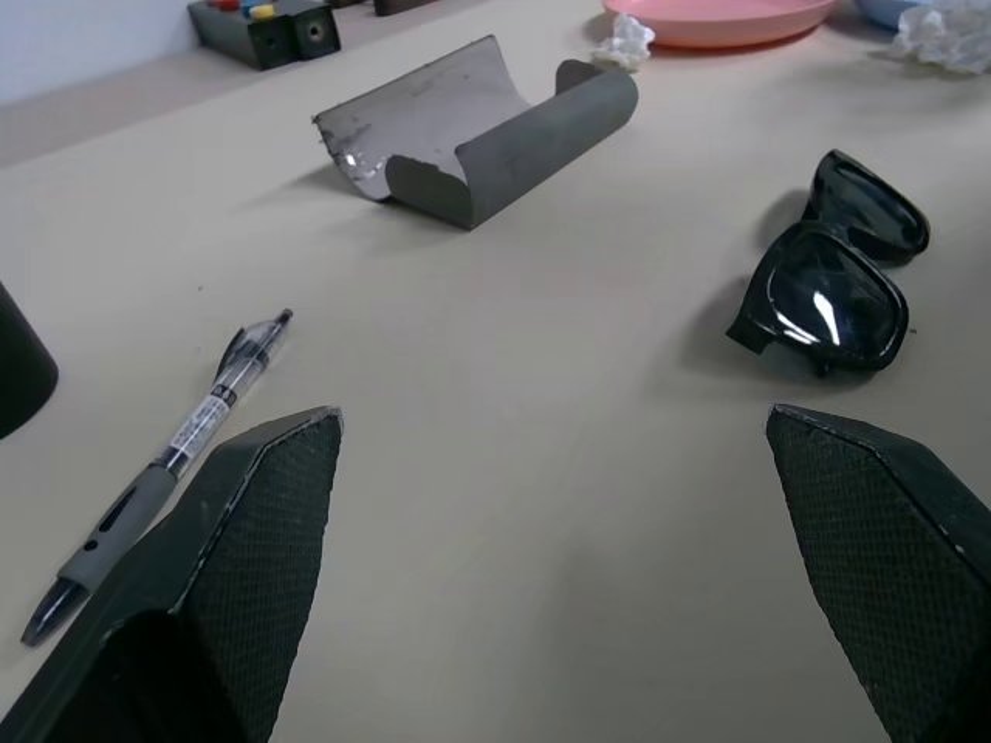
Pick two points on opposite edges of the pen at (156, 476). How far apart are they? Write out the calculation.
Actual size ≈ 12.6 cm
Edge pixels: (30, 646), (276, 317)
Size in the image = √((276 - 30)² + (646 - 317)²) = 411 px
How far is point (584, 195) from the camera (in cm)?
28.6
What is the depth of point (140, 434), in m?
0.20
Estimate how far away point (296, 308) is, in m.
0.24
